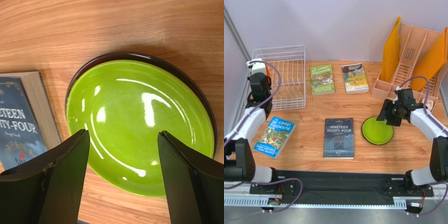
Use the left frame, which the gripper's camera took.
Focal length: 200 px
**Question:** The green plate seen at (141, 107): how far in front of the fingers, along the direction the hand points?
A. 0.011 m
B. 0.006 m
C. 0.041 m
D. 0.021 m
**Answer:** C

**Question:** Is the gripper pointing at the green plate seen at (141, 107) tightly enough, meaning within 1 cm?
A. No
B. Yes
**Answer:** A

